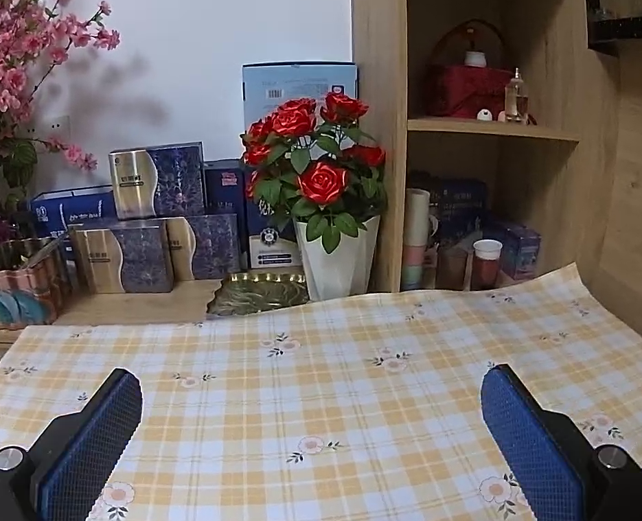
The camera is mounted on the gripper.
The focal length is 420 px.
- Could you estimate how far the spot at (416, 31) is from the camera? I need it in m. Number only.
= 0.94
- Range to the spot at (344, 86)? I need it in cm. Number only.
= 93
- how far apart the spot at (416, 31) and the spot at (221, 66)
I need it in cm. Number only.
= 50
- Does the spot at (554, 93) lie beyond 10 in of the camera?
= Yep.
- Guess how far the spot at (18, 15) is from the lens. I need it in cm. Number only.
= 66
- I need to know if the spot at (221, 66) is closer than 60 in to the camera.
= Yep.
